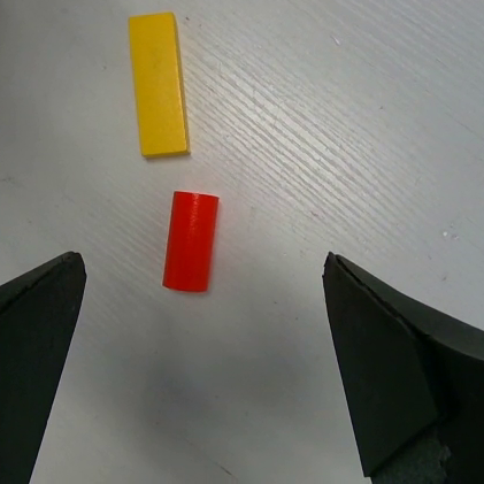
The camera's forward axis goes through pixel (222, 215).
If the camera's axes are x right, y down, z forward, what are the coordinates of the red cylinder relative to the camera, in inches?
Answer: (-0.6, 0.7, 9.1)
